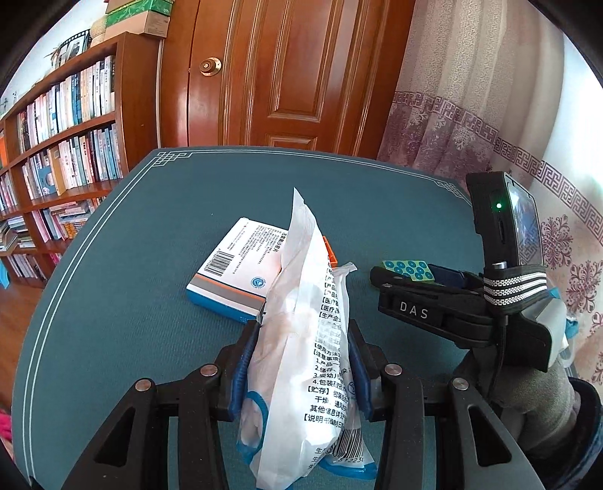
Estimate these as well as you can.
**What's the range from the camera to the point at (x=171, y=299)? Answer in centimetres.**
17.7 centimetres from the camera.

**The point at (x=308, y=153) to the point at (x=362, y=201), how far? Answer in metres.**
The distance is about 0.190 metres.

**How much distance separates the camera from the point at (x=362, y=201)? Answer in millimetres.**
I'd estimate 335 millimetres.

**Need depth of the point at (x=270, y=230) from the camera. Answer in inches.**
The depth is 8.8 inches.

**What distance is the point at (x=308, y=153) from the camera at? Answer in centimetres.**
Close to 44.2 centimetres.

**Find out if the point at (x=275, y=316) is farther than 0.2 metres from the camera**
no

